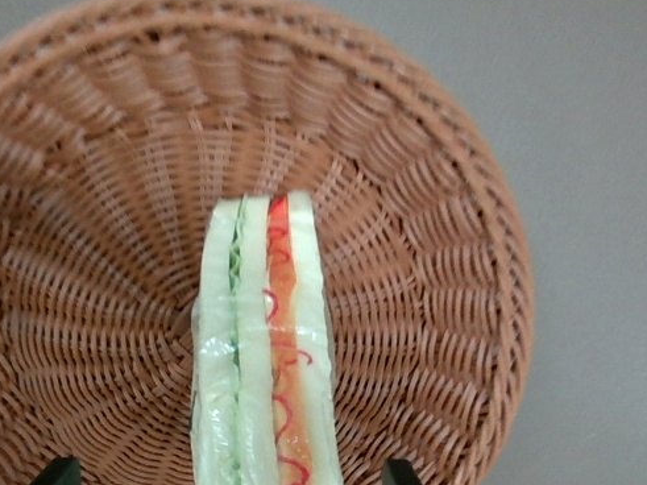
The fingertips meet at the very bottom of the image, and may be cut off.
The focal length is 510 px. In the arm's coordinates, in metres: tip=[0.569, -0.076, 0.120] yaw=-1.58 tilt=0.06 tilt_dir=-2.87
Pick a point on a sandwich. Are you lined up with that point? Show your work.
Sandwich: at (264, 396)
Spot straight below the gripper: (237, 446)
Gap right in the image ≈ 0.010 m
Gap up in the image ≈ 0.014 m
Image right, in the arm's axes = (cos(yaw), sin(yaw)) = (cos(-1.58), sin(-1.58)) = (-0.009, -1.000)
Image up, in the arm's axes = (-sin(yaw), cos(yaw)) = (1.000, -0.009)
Move = gap right * image right + gap up * image up = 0.010 * (-0.009, -1.000) + 0.014 * (1.000, -0.009) = (0.014, -0.010) m
New position = tip + move = (0.569, -0.076) + (0.014, -0.010) = (0.583, -0.086) m
Length of the move = sqrt(0.014^2 + (-0.010)^2) = 0.017 m
Lined up (within 0.02 m)? 0.017 < 0.02, so yes
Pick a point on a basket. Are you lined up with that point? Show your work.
Basket: at (21, 298)
Spot straight below the gripper: (237, 446)
Gap right in the image ≈ -0.114 m
Gap up in the image ≈ 0.033 m
Image right, in the arm's axes = (cos(yaw), sin(yaw)) = (cos(-1.58), sin(-1.58)) = (-0.009, -1.000)
Image up, in the arm's axes = (-sin(yaw), cos(yaw)) = (1.000, -0.009)
Move = gap right * image right + gap up * image up = -0.114 * (-0.009, -1.000) + 0.033 * (1.000, -0.009) = (0.034, 0.114) m
New position = tip + move = (0.569, -0.076) + (0.034, 0.114) = (0.603, 0.038) m
Length of the move = sqrt(0.034^2 + 0.114^2) = 0.119 m
Lined up (within 0.02 m)? 0.119 >= 0.02, so no
